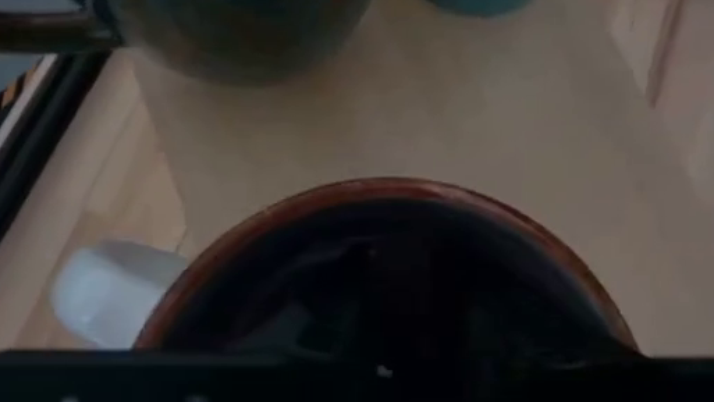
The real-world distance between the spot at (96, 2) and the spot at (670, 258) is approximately 21.4 cm.
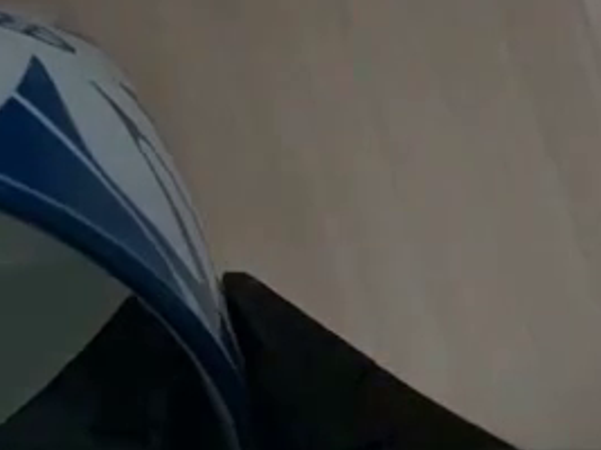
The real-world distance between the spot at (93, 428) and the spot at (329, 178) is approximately 14.0 cm.
